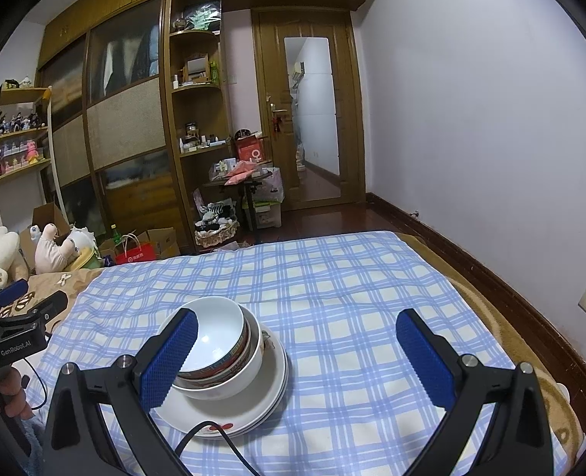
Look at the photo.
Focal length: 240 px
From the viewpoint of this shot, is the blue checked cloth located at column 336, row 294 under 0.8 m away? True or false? True.
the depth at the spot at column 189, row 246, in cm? 153.4 cm.
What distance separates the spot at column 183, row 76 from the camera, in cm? 123.1 cm.
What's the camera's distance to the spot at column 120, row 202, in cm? 138.1 cm.
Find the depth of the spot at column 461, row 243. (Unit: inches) 42.4 in.
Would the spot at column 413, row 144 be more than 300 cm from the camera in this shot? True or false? False.
